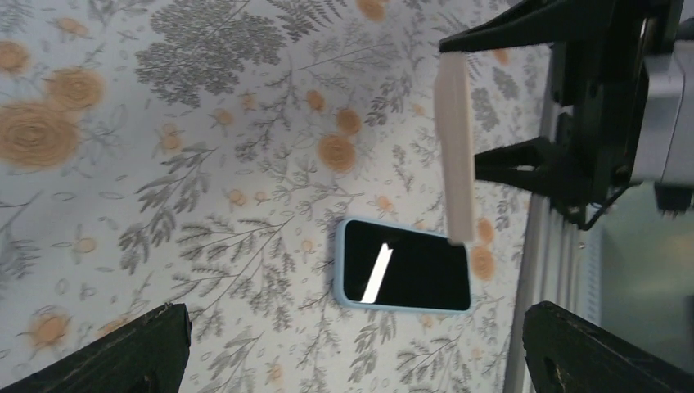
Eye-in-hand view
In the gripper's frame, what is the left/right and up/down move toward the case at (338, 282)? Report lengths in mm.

The alignment correction needed for the case at (338, 282) in the tool frame is 12 mm left and 111 mm down.

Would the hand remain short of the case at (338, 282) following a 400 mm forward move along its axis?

no

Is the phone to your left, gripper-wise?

no

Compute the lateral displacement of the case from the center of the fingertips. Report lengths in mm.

The arm's lateral step to align the jaws with the case is 12 mm left.

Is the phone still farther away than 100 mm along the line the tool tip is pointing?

yes

